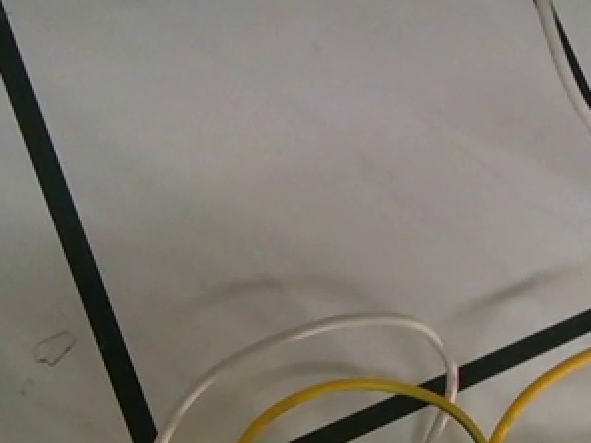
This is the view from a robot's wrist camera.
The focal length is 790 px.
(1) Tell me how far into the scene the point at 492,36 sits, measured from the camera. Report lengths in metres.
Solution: roughly 0.154 m
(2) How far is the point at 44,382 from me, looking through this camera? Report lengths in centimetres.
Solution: roughly 12.9 cm
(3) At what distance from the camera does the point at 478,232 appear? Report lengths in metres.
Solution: roughly 0.144 m
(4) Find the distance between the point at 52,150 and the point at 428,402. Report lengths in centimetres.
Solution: roughly 7.6 cm
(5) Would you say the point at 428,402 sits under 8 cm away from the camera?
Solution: no
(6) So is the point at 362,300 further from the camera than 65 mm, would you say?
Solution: yes
